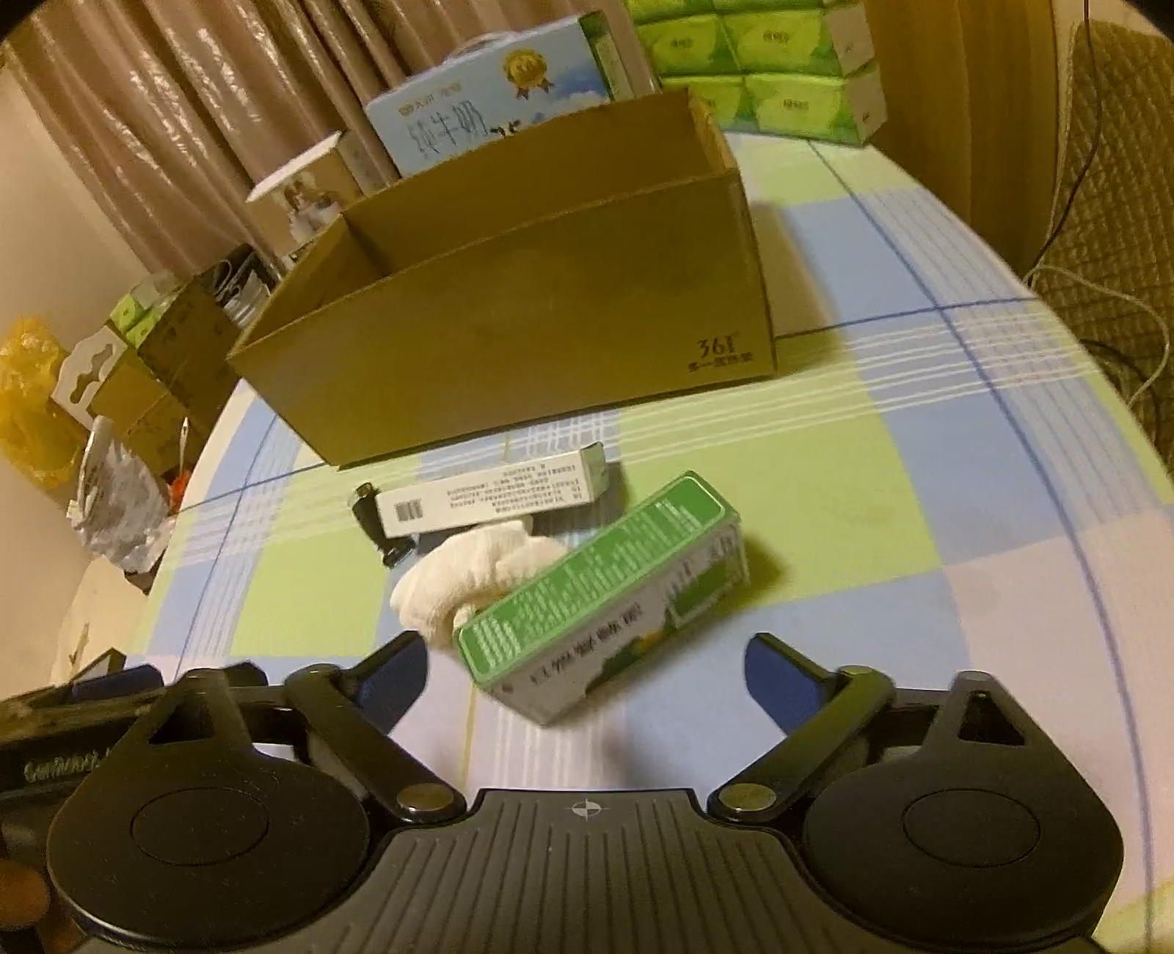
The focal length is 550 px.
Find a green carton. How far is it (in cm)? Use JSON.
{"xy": [608, 601], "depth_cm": 19.4}
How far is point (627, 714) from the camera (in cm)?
22.3
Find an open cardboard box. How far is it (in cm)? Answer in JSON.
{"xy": [513, 330], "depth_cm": 28.6}
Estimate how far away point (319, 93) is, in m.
1.056
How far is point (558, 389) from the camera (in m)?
0.322
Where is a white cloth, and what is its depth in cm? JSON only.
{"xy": [469, 579], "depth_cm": 22.8}
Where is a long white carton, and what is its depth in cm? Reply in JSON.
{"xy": [499, 492], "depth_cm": 27.7}
